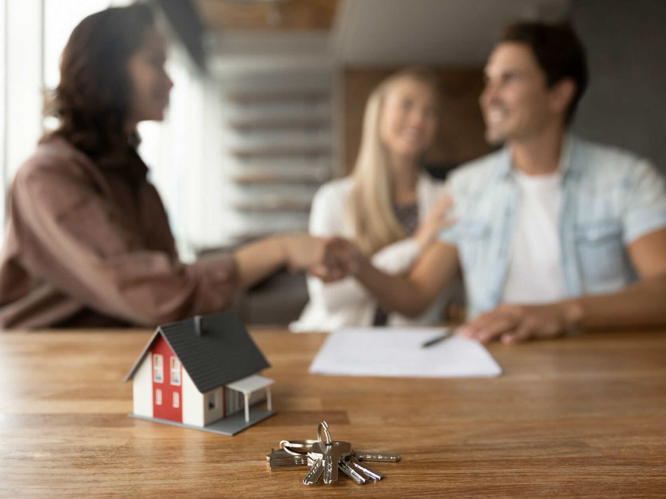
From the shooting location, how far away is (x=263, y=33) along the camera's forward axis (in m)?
5.29

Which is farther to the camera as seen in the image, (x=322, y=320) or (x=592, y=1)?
(x=592, y=1)

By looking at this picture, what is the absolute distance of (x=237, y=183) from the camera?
607cm

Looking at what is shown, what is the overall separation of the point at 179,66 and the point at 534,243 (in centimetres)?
377

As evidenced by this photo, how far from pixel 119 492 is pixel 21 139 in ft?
6.72

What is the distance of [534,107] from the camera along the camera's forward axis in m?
1.67

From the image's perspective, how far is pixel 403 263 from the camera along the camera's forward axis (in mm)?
1738

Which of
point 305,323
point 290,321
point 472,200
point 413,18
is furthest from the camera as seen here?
point 413,18

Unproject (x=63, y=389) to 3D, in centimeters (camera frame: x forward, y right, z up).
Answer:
(64, -33, -17)

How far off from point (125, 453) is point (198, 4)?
15.9ft

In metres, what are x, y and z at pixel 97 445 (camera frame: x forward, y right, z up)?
(0.45, -0.20, -0.17)

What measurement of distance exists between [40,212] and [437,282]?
1096 mm

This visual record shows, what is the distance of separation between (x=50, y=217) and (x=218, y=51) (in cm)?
479

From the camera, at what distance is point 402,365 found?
752mm

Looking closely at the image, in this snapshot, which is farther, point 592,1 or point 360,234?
point 592,1

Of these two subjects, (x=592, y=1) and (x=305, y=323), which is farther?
(x=592, y=1)

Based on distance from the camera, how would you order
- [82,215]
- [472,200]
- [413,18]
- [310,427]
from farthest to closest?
[413,18]
[472,200]
[82,215]
[310,427]

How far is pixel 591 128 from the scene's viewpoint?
11.5 ft

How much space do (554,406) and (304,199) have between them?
5517mm

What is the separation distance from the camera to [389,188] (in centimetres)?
220

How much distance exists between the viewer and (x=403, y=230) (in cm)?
208

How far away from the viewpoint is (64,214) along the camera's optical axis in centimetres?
102

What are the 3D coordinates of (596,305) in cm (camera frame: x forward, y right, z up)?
(110, 54, -12)
